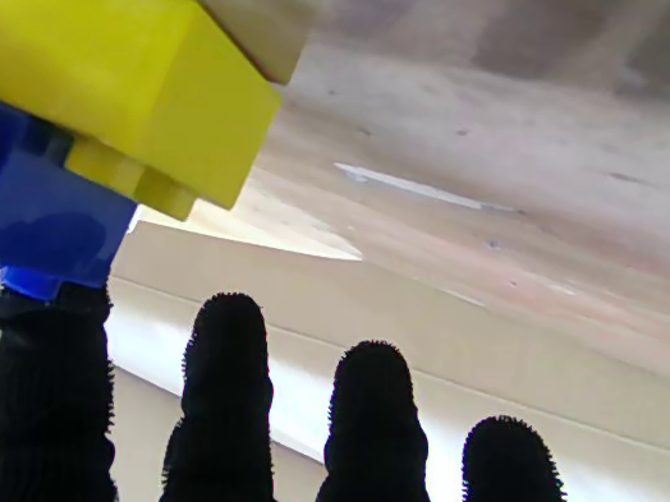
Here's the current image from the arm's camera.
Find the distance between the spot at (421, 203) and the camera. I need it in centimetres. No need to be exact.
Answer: 17 centimetres
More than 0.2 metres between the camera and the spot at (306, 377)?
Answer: yes
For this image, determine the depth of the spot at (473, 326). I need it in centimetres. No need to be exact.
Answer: 47 centimetres
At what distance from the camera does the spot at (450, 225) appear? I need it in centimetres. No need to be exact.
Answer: 18 centimetres
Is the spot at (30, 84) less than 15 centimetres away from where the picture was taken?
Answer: yes
